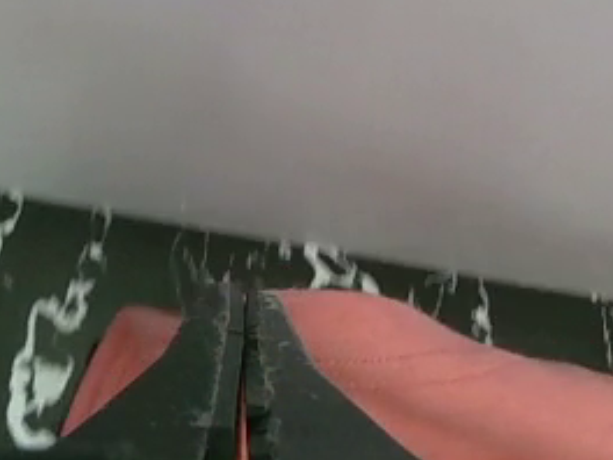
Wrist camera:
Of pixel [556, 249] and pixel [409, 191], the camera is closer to pixel [409, 191].
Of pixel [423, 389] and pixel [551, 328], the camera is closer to pixel [423, 389].
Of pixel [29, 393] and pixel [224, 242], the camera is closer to pixel [29, 393].
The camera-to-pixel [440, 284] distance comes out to 0.455m.
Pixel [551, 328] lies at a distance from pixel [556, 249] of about 0.050m.
